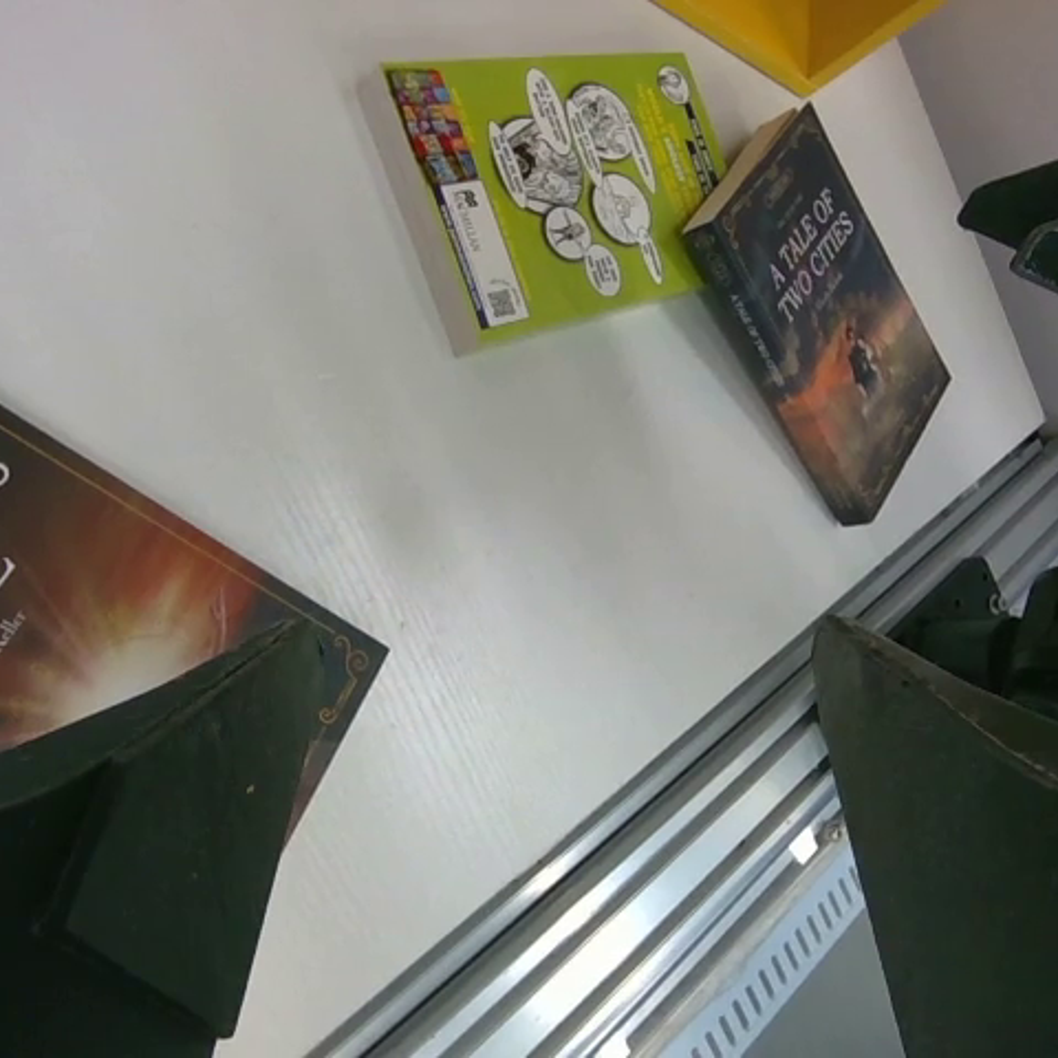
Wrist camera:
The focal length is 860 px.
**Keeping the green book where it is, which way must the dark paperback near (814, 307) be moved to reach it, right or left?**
Left.

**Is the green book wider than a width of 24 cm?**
No.

